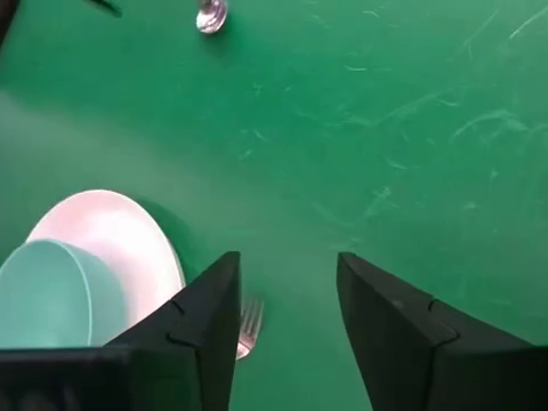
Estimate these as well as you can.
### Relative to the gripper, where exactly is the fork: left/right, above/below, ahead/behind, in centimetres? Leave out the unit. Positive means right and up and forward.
[-2.2, -14.8, 17.0]

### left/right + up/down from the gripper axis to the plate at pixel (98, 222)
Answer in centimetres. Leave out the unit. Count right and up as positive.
[-18.7, -10.1]

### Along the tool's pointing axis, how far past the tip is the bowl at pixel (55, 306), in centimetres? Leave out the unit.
21.3

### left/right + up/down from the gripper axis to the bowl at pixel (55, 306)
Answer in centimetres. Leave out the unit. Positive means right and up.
[-21.8, -16.9]

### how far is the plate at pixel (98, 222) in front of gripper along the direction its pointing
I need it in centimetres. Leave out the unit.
26.8

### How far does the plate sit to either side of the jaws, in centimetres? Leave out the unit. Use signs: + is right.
-18.7

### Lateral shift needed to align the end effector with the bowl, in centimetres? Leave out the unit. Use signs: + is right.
-21.8

